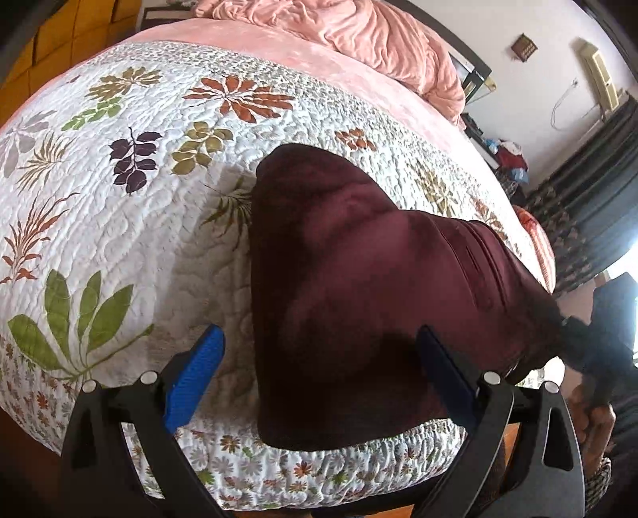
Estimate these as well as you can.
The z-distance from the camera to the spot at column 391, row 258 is 14.1 centimetres.
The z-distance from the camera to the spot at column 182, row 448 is 10.2 centimetres.
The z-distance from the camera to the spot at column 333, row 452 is 14.3 centimetres.
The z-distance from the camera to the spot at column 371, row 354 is 11.3 centimetres.
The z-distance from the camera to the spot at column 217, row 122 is 24.7 centimetres.
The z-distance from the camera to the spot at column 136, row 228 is 15.4 centimetres.
